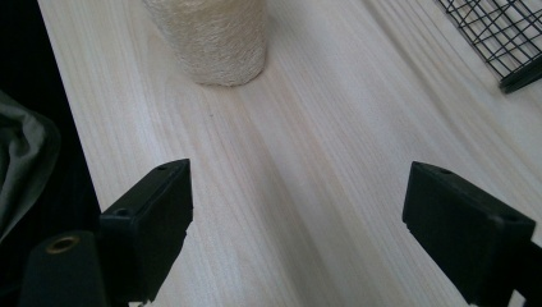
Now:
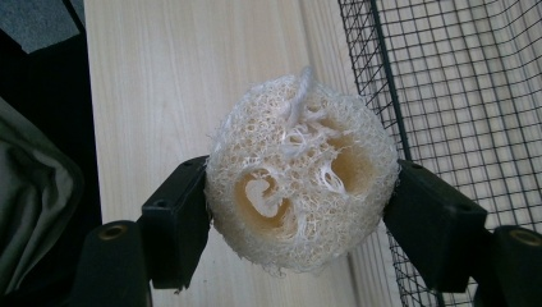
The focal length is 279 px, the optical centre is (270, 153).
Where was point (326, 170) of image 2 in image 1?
out of view
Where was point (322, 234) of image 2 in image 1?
out of view
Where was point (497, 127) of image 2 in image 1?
out of view
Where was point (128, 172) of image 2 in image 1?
[87, 33]
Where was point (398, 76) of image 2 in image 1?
out of view
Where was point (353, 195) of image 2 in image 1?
out of view
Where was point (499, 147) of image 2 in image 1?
out of view
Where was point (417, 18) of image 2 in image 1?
out of view
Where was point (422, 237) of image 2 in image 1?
on the gripper
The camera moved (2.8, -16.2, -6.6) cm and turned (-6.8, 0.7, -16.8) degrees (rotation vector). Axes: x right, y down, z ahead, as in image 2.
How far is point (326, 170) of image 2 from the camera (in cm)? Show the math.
In image 1: out of view, so can't triangulate
Depth by eye ~ 7.2 cm
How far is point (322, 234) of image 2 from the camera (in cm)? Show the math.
In image 1: out of view, so can't triangulate
Depth by eye ~ 7.3 cm
